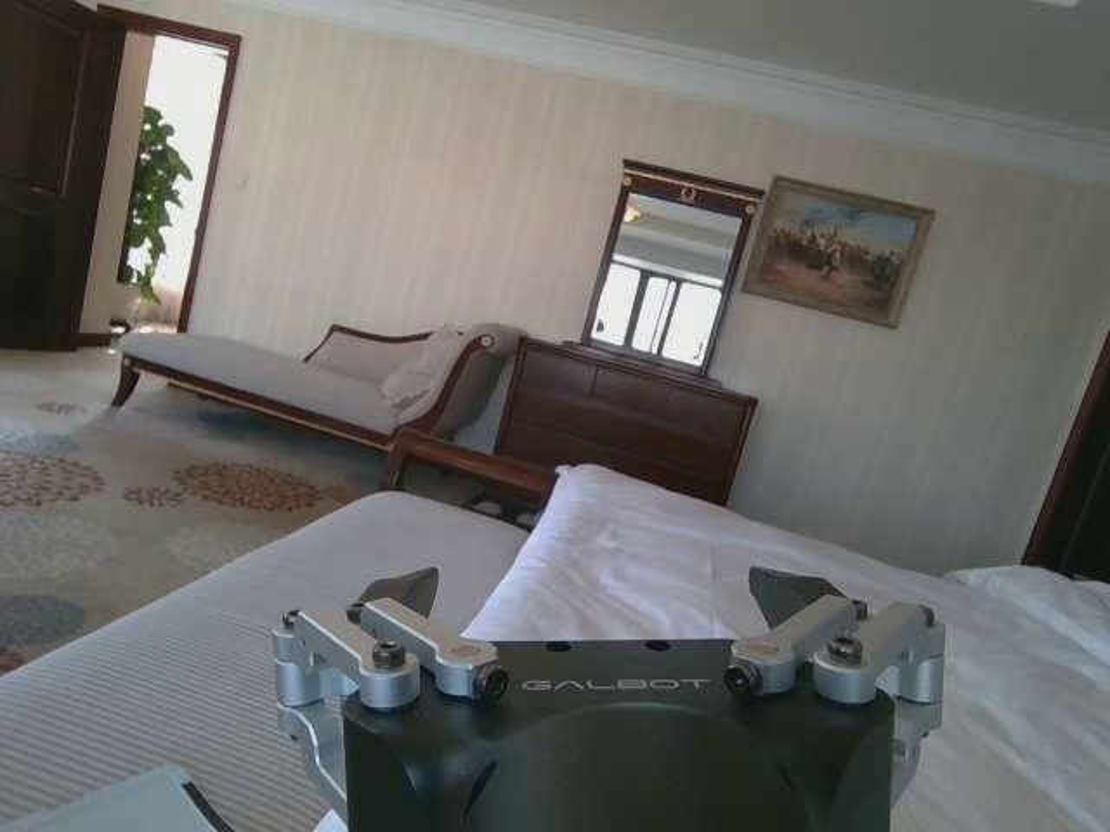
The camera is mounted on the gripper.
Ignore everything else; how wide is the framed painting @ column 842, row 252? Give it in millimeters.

816 mm

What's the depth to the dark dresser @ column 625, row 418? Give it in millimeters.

3272 mm

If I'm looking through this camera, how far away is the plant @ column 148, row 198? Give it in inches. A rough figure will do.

186 in

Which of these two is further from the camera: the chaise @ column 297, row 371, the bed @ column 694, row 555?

the chaise

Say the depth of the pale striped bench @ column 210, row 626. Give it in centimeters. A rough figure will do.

96 cm

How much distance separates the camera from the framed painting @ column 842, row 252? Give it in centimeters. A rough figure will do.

349 cm

